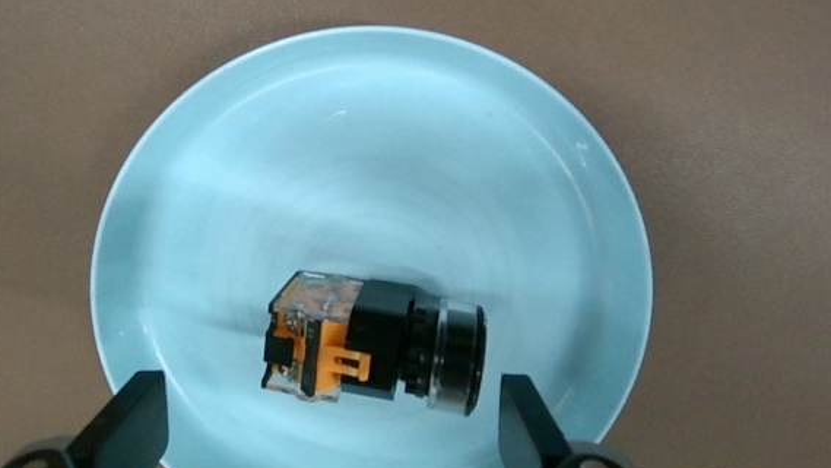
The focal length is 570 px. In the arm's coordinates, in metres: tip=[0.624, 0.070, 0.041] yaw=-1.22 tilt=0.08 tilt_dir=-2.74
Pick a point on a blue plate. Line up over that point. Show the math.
Blue plate: at (336, 110)
Where the gripper would land: (334, 389)
Error right in the image ~ 0.003 m
Error up in the image ~ 0.083 m
Image right, in the arm's axes = (cos(yaw), sin(yaw)) = (cos(-1.22), sin(-1.22)) = (0.344, -0.939)
Image up, in the arm's axes = (-sin(yaw), cos(yaw)) = (0.939, 0.344)
Move = error right * image right + error up * image up = 0.003 * (0.344, -0.939) + 0.083 * (0.939, 0.344) = (0.079, 0.026) m
New position = tip + move = (0.624, 0.070) + (0.079, 0.026) = (0.703, 0.096) m
Length of the move = sqrt(0.079**2 + 0.026**2) = 0.083 m
Lined up to begin with (within 0.02 m)? 0.083 >= 0.02, so no
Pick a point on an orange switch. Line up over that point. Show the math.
Orange switch: at (376, 340)
Where the gripper would land: (334, 389)
Error right in the image ~ 0.013 m
Error up in the image ~ 0.016 m
Image right, in the arm's axes = (cos(yaw), sin(yaw)) = (cos(-1.22), sin(-1.22)) = (0.344, -0.939)
Image up, in the arm's axes = (-sin(yaw), cos(yaw)) = (0.939, 0.344)
Move = error right * image right + error up * image up = 0.013 * (0.344, -0.939) + 0.016 * (0.939, 0.344) = (0.019, -0.007) m
New position = tip + move = (0.624, 0.070) + (0.019, -0.007) = (0.643, 0.063) m
Length of the move = sqrt(0.019**2 + (-0.007)**2) = 0.02025 m
Lined up to begin with (within 0.02 m)? 0.02025 >= 0.02, so no
